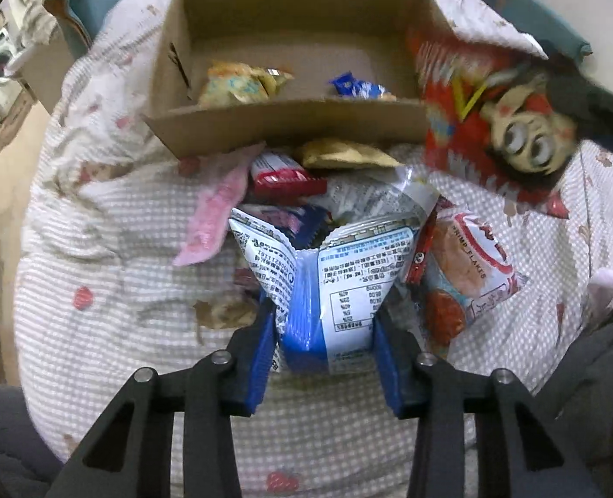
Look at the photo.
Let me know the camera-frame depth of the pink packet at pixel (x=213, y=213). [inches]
6.9 in
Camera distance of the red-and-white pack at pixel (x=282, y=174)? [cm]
16.3 cm
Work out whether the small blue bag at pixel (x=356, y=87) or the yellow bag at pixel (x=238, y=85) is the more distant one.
the small blue bag
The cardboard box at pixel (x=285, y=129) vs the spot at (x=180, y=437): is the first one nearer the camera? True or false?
false
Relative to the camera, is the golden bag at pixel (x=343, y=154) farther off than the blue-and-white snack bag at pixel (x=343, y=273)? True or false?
true
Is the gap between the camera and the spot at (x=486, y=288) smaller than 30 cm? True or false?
true
